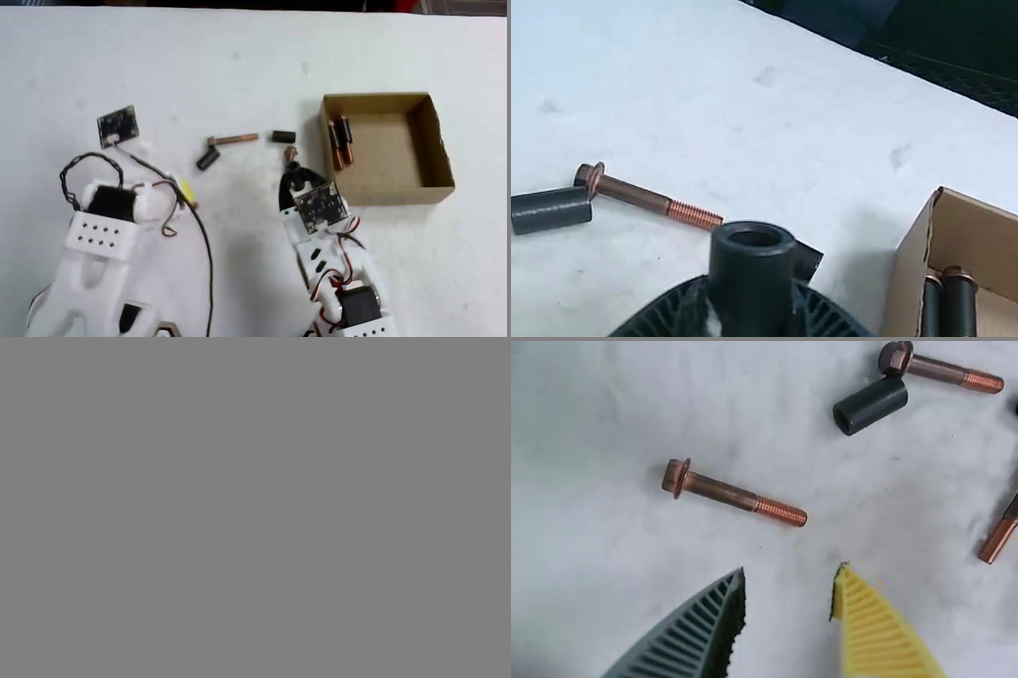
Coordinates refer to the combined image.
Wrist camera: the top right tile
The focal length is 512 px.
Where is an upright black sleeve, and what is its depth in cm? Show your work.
Location: (752, 269)
Endpoints: (712, 304), (792, 310)
Size in the image = √((792 - 712)² + (310 - 304)²) = 80 px
Physical size ≈ 2.0 cm
Depth = focal length × physical size / size in the image = 512 × 2.0 / 80 = 12.8 cm
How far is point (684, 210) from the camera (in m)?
0.260
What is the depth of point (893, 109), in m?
0.382
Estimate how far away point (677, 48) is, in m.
0.370
